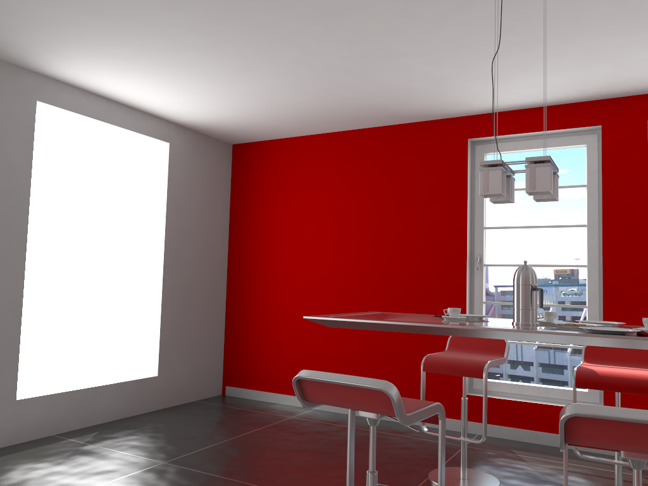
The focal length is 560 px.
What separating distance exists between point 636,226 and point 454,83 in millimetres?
1672

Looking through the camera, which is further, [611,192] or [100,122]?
[100,122]

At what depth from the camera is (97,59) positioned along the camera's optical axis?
3738mm

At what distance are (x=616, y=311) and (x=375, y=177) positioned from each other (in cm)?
223

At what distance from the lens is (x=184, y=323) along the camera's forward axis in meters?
5.28

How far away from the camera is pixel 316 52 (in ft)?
11.6

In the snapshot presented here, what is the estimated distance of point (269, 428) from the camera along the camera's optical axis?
4.45m

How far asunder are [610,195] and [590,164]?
1.06 feet

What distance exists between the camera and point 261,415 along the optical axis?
4.89 metres

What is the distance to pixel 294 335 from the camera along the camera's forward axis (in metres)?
5.37

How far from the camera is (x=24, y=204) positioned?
154 inches

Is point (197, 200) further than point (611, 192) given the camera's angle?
Yes

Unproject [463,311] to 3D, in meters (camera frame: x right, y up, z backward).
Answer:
(1.14, -0.56, -4.60)

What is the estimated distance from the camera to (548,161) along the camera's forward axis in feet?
7.93

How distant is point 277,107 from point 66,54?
162cm

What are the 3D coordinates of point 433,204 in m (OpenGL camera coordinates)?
(0.93, 0.33, -4.80)

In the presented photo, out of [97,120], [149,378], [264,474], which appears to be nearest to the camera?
[264,474]

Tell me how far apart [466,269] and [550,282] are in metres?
0.65

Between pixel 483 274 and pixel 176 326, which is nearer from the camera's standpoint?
pixel 483 274

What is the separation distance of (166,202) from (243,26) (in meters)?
2.31

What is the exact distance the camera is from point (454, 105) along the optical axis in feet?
14.7

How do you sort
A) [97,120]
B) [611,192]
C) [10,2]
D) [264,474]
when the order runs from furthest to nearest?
[97,120] > [611,192] > [264,474] > [10,2]

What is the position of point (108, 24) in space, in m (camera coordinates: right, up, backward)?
(-1.23, 1.25, -3.21)
